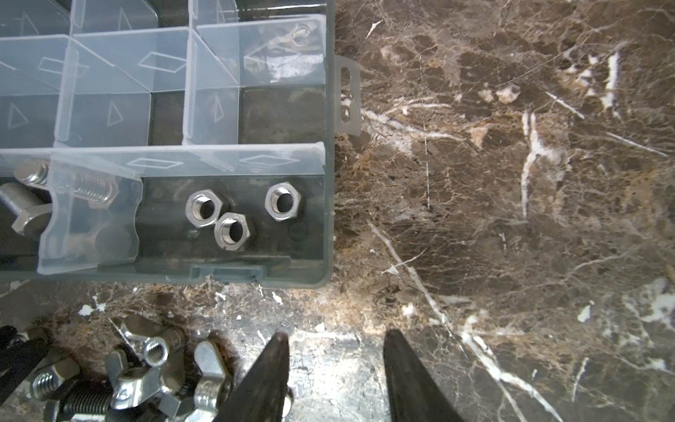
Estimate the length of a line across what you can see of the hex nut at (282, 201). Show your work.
Actual span ≈ 2.6 cm
Edges: (269, 188), (296, 216)
Span in the image = sqrt((296 - 269)^2 + (216 - 188)^2) = 39 px
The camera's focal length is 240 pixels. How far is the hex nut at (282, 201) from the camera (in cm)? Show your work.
Depth = focal length * actual span / span in the image = 240 * 2.6 / 39 = 16.0 cm
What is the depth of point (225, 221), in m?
0.162
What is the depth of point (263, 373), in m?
0.070
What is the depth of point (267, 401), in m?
0.068
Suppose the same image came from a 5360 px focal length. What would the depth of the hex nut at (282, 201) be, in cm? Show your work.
Depth = focal length * actual span / span in the image = 5360 * 2.6 / 39 = 357.3 cm
